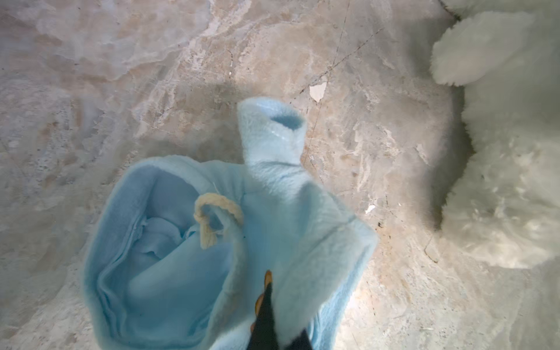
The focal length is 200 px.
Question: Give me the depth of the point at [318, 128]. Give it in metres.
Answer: Roughly 0.178m.

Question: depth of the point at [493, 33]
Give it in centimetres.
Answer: Roughly 14.5cm.

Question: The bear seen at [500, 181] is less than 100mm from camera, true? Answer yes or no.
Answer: No.

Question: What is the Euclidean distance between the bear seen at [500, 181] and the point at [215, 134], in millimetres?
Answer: Roughly 226mm.

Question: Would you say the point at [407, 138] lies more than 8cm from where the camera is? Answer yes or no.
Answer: Yes.

